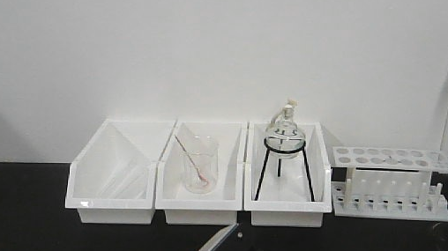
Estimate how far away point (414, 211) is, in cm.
83.8
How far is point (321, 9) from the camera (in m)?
0.846
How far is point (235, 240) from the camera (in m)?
0.460
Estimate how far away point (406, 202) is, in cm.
83.6
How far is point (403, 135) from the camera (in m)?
0.954
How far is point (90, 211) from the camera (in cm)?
79.7
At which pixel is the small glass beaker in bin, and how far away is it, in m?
(202, 152), 0.965 m
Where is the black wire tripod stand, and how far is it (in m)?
(302, 150), 0.953 m
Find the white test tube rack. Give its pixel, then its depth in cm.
(385, 182), 86.5 cm
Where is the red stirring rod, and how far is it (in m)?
(204, 179), 0.921 m
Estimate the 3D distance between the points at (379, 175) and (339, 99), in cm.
17.9
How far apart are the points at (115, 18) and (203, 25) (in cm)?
17.7
